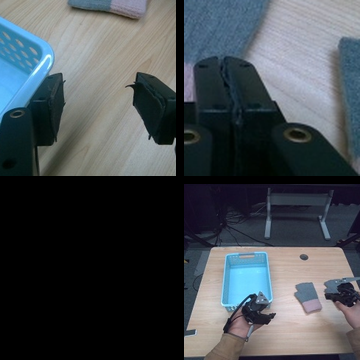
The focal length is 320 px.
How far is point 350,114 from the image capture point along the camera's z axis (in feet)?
0.594

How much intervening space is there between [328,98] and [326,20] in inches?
1.91

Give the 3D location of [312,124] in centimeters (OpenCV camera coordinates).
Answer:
(2.0, 1.9, 18.4)

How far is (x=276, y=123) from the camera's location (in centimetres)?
8.0

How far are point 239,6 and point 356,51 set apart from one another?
0.070 metres

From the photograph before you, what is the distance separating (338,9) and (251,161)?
0.151 metres

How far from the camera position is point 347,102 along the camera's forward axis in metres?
0.184

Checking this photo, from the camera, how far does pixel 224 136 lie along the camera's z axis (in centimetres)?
7.6

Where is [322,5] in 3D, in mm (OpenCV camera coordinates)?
(30, -51, 206)

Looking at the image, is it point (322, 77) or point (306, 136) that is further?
point (322, 77)

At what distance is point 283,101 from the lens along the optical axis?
18.5 centimetres

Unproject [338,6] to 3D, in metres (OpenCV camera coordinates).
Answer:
(0.039, -0.050, 0.207)

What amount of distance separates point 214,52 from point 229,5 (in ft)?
0.106

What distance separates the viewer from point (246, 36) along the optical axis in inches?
7.34

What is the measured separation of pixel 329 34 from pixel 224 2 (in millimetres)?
65

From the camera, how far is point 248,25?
188mm

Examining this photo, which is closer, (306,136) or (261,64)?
(306,136)

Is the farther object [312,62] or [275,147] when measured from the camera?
[312,62]

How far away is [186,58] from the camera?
0.582 ft

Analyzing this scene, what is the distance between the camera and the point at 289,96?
7.35 inches
